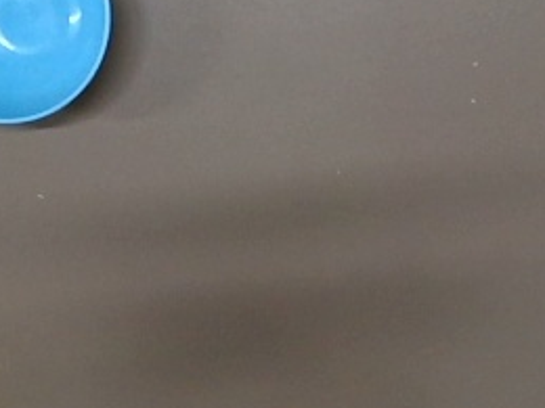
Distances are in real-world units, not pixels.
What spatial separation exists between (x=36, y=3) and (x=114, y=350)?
0.246 meters

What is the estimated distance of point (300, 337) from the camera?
1.889ft

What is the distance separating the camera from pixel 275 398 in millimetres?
585

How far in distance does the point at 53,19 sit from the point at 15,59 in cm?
3.7

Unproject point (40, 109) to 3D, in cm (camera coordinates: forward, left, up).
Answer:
(50.9, 14.7, 6.0)

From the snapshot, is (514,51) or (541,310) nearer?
(514,51)

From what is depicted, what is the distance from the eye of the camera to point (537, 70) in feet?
1.753

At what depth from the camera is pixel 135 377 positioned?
1.917ft

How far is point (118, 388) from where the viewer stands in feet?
1.923

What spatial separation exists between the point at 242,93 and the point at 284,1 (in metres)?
0.067

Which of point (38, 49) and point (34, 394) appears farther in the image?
point (34, 394)

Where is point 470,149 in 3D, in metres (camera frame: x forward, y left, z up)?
(0.546, -0.133, 0.037)

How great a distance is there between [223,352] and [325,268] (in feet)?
0.309

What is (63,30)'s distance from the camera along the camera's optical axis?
52.2 cm

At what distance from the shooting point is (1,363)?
0.584 m

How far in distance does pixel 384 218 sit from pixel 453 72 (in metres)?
0.109

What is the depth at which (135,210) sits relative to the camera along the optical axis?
1.833 feet

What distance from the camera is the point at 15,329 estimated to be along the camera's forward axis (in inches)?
22.78

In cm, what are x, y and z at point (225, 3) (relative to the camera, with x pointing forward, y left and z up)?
(52.8, 3.1, 13.3)

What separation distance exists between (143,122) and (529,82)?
10.19 inches

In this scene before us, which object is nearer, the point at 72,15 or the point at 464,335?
the point at 72,15
